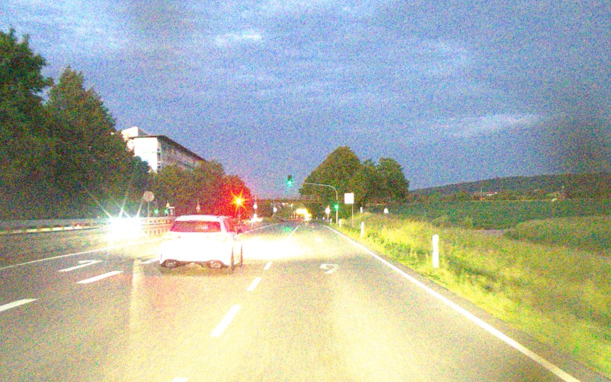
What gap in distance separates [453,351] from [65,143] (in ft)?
211

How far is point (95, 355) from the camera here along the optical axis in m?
8.63

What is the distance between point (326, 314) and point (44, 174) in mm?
48773

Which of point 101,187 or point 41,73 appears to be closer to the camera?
point 41,73

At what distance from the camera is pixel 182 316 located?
39.0 ft

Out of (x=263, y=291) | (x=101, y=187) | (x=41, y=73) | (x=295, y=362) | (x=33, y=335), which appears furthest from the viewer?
(x=101, y=187)

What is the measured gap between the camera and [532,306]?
13.3 metres

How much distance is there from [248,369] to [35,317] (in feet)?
16.7

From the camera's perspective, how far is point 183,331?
34.2ft

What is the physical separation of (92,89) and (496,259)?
57.4 m

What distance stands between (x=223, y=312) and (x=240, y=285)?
15.5 feet

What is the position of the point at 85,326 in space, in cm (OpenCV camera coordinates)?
(-297, 173, 1083)

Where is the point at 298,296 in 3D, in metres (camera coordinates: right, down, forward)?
(-0.13, 1.87, 14.90)

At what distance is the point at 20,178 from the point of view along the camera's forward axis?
5468 cm

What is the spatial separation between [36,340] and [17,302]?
451 cm

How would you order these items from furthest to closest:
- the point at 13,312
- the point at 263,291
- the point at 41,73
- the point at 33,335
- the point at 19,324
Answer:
1. the point at 41,73
2. the point at 263,291
3. the point at 13,312
4. the point at 19,324
5. the point at 33,335

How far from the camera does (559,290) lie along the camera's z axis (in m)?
17.1

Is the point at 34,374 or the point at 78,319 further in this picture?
the point at 78,319

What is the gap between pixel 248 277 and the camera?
19.2 m

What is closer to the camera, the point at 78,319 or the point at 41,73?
the point at 78,319

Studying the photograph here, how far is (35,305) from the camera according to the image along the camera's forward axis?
1332 cm

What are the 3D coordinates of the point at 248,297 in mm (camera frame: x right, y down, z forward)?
(-1053, 1859, 14739)

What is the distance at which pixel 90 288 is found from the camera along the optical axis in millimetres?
16158
